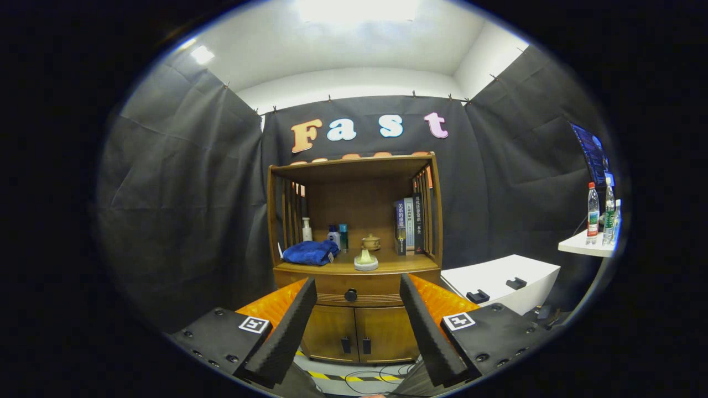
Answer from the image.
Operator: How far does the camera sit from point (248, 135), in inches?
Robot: 52.4 inches
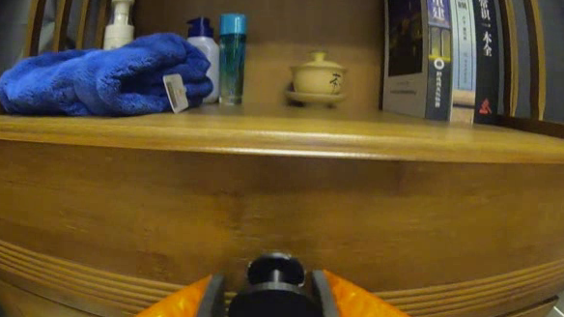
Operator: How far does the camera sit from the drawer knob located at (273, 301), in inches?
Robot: 4.7 inches
